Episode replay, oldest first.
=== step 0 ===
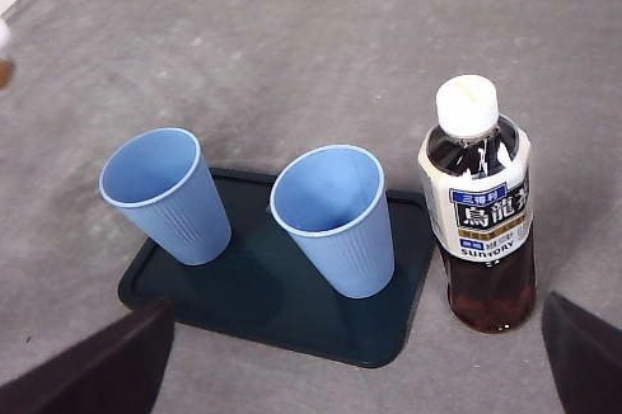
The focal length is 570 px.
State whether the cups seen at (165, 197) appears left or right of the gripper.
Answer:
left
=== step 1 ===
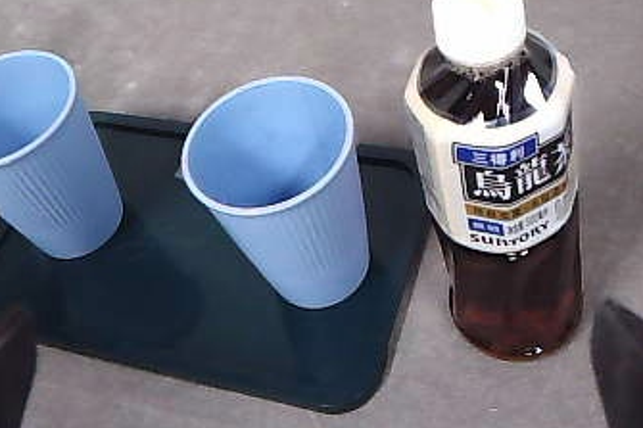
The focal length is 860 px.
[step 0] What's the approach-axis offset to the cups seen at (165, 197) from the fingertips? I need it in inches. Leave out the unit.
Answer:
11.7
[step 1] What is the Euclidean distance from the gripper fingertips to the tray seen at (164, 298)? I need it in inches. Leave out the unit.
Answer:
14.7
